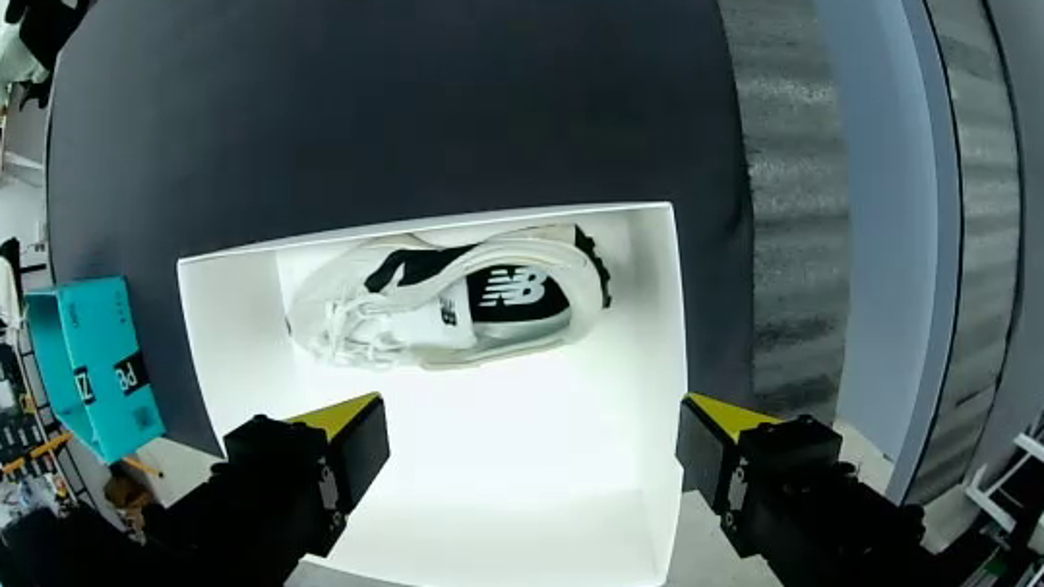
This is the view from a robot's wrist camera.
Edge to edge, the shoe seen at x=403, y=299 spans 8.9 centimeters.
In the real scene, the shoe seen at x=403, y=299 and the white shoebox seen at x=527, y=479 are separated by 24.0 centimeters, point to point.
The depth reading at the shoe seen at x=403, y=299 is 29.1 centimeters.
